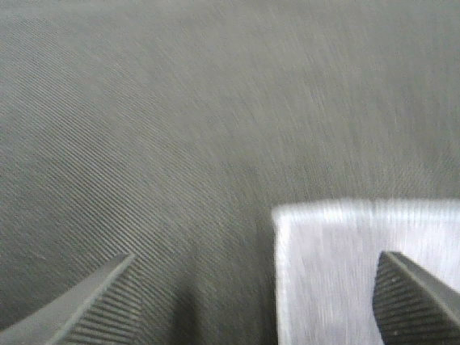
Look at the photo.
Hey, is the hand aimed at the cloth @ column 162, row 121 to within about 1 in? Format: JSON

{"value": false}

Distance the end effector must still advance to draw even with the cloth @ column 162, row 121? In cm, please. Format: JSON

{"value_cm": 15.8}

